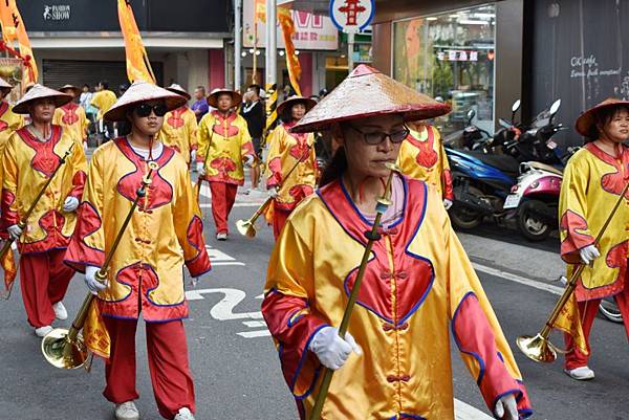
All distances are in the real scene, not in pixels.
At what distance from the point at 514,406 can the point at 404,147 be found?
17.5ft

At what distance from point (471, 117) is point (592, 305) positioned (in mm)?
7804

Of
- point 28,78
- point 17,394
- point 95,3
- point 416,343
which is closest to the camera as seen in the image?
point 416,343

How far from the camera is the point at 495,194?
38.3 feet

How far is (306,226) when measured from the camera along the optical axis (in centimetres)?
315

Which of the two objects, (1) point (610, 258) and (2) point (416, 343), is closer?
(2) point (416, 343)

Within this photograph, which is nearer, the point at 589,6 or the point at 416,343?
the point at 416,343

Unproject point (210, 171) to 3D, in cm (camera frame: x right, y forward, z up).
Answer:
(-133, 1231, 49)

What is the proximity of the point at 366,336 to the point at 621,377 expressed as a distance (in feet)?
12.0

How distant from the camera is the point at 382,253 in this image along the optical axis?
3.08 m

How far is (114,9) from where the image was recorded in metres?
28.6

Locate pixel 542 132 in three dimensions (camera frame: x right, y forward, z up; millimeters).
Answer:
(2697, 11438, 918)

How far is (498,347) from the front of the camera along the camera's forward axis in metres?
3.03

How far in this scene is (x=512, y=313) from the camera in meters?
7.95

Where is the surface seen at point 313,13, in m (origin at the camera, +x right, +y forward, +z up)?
(-0.01, 18.84, 3.84)

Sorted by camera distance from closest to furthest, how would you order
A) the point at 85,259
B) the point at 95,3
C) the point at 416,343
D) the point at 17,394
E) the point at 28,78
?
the point at 416,343 < the point at 85,259 < the point at 17,394 < the point at 28,78 < the point at 95,3

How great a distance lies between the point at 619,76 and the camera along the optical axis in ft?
38.2

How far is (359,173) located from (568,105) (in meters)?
9.95

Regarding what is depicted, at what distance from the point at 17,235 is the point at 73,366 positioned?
198cm

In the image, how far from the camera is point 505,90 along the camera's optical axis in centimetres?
1341

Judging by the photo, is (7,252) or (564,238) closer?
(564,238)

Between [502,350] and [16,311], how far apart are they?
5.94 metres

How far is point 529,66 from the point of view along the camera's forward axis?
13.2 meters
